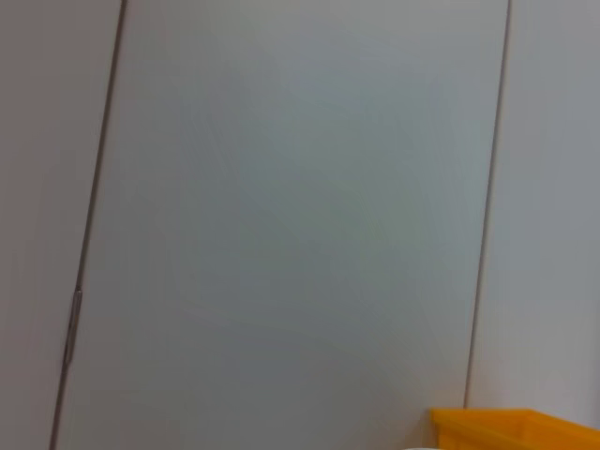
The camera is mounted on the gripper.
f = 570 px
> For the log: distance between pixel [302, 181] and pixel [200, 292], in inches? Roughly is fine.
roughly 5 inches
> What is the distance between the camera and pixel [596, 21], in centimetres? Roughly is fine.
roughly 76 centimetres
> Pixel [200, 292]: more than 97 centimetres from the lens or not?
no
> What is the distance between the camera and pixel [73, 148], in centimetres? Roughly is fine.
roughly 37 centimetres
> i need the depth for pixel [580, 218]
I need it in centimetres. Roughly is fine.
roughly 75 centimetres
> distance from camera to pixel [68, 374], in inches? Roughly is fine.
roughly 15 inches
